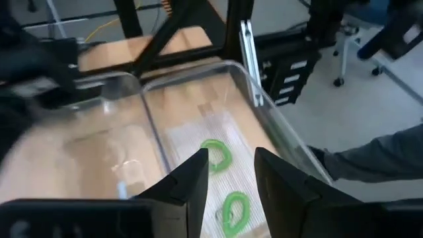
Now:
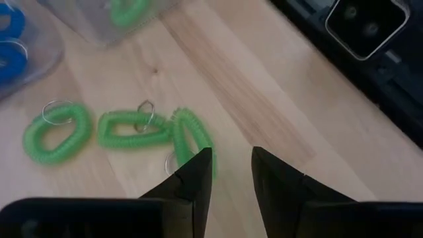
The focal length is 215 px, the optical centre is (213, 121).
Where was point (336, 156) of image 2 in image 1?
out of view
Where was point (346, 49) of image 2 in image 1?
out of view
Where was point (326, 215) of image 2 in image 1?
on the gripper
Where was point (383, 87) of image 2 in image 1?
out of view
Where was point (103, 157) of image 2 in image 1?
out of view
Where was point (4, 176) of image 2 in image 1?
out of view
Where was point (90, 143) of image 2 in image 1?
out of view
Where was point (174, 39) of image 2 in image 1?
out of view
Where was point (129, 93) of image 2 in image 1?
out of view
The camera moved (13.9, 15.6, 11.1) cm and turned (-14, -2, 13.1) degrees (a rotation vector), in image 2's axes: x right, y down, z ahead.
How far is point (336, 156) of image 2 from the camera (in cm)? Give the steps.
In image 1: out of view, so can't triangulate
Depth by eye ≈ 14.8 cm
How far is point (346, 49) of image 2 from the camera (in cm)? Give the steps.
In image 1: out of view, so can't triangulate
Depth by eye ≈ 15.5 cm
